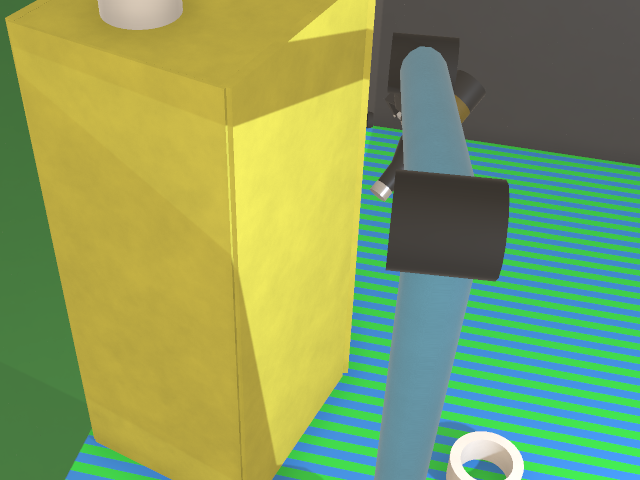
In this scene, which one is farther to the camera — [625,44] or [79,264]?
[625,44]

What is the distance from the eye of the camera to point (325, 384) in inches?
55.76

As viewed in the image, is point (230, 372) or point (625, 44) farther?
point (625, 44)

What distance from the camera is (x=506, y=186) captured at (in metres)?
0.652

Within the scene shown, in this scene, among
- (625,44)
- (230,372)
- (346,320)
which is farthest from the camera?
(625,44)

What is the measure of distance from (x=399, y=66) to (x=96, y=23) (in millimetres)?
372

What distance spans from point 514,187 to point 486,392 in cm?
57.8

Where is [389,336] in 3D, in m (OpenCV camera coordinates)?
(0.120, 0.167, 1.560)

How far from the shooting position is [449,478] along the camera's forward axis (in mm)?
1317

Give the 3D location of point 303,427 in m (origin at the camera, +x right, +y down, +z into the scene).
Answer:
(-0.025, 0.288, 1.386)

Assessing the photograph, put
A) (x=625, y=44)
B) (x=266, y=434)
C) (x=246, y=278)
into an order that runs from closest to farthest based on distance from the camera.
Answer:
(x=246, y=278) < (x=266, y=434) < (x=625, y=44)

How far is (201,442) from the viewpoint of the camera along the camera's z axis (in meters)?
1.222

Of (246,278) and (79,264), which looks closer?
(246,278)

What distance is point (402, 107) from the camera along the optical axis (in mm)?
948

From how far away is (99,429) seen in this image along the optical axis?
4.409 feet

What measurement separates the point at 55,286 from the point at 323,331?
150.8 cm

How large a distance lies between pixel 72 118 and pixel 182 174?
14.1 centimetres

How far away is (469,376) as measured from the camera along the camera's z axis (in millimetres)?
1495

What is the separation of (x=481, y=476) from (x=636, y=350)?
1.317ft

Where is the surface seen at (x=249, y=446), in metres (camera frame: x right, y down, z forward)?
(-0.093, 0.274, 1.196)

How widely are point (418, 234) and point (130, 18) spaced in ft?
1.425

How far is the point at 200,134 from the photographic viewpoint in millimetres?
883

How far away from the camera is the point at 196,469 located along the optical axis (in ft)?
4.173
